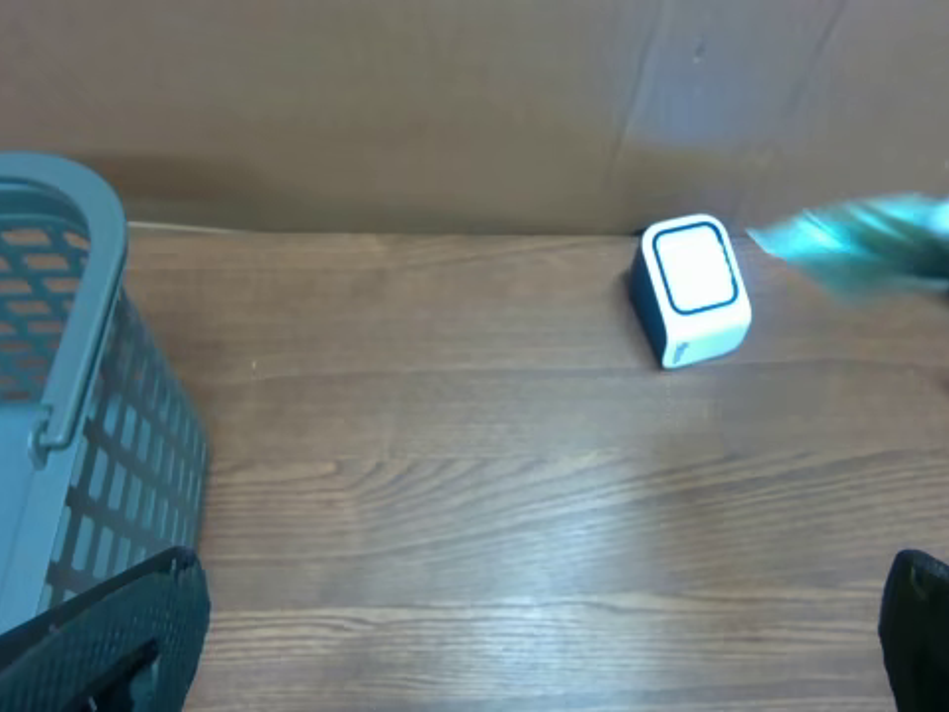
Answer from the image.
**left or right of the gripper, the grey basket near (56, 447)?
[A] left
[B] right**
[A]

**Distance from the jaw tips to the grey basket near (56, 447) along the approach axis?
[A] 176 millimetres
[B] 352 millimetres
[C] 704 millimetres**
[A]

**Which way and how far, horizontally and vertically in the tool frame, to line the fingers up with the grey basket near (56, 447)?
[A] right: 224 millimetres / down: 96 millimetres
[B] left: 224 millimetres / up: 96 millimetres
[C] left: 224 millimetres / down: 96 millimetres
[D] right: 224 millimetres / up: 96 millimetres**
[C]

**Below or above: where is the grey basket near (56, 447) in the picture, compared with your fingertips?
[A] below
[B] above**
[B]

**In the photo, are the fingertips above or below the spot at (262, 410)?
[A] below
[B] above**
[A]

